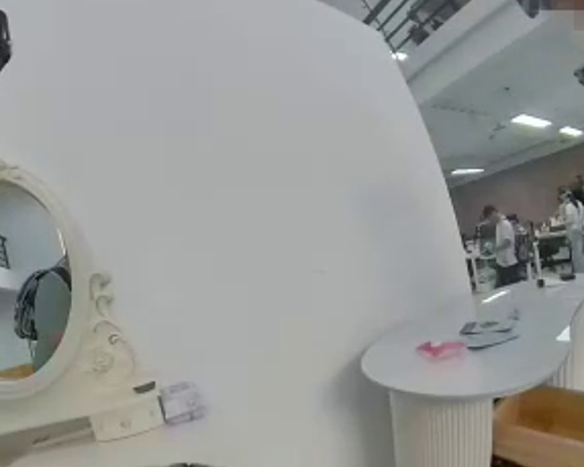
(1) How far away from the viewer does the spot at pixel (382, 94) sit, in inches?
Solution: 56.2 inches
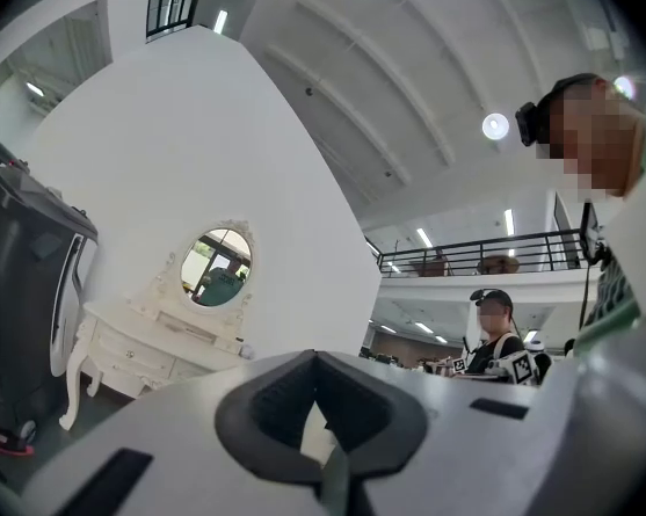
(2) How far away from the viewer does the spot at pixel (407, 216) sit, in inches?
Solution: 215.9 inches
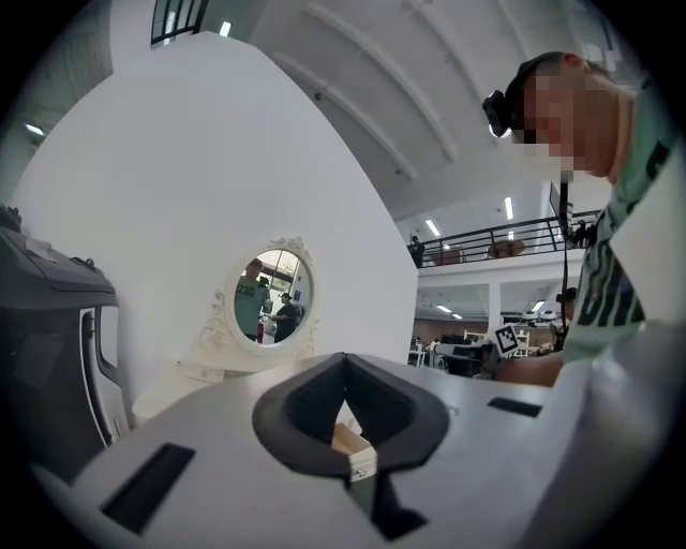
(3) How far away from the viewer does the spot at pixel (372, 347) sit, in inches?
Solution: 54.8 inches
